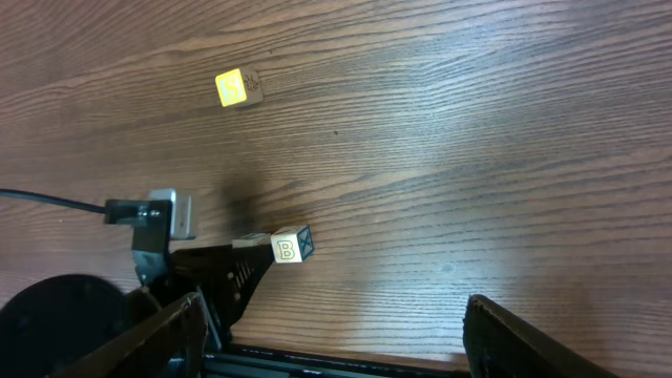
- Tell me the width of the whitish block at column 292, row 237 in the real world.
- Side to side, the width of the whitish block at column 292, row 237 is about 4.0 centimetres.
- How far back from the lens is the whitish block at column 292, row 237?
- In camera coordinates, the whitish block at column 292, row 237 has a depth of 33.2 centimetres.
